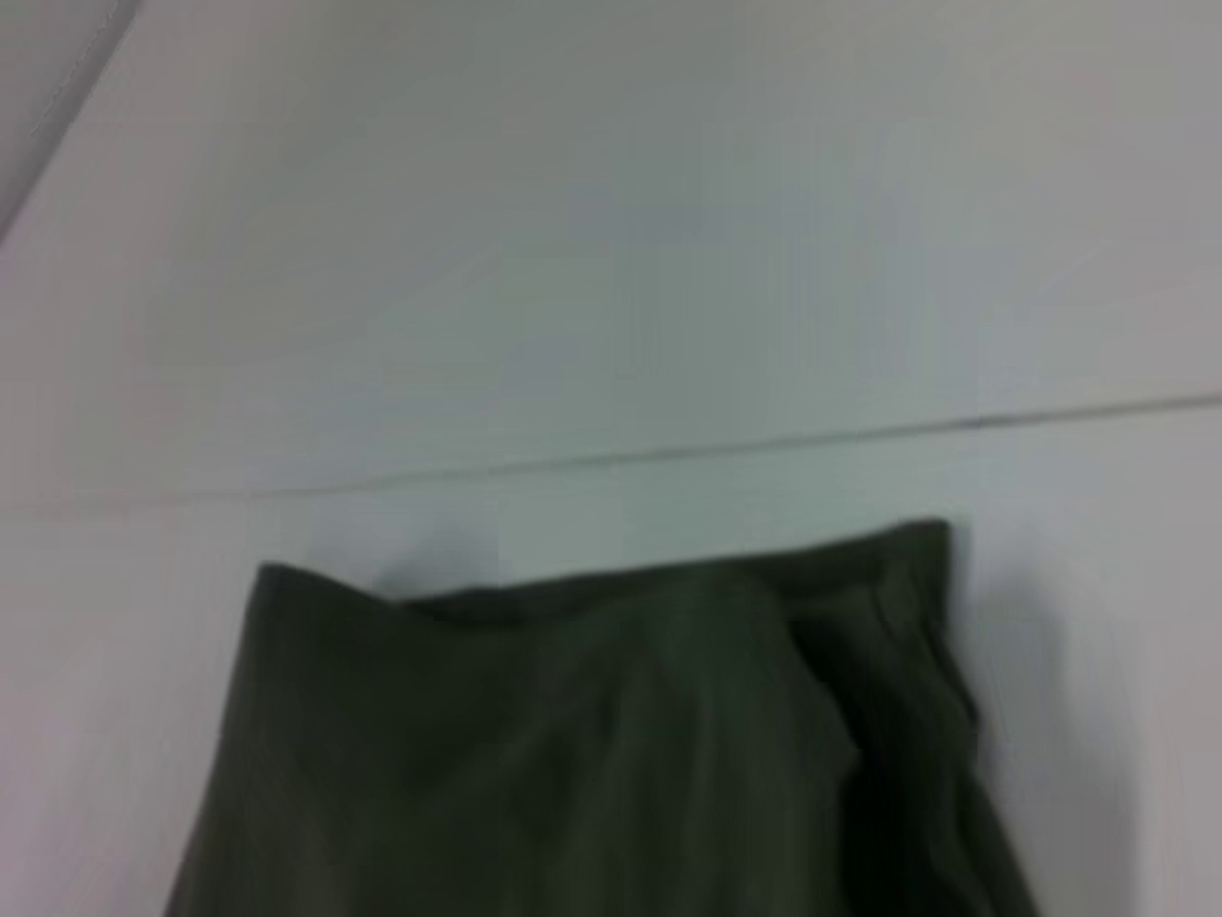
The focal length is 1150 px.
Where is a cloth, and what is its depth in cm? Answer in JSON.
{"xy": [718, 736], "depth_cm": 28.6}
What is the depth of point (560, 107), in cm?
56.1
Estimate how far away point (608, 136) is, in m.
0.529
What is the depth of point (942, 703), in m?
0.286
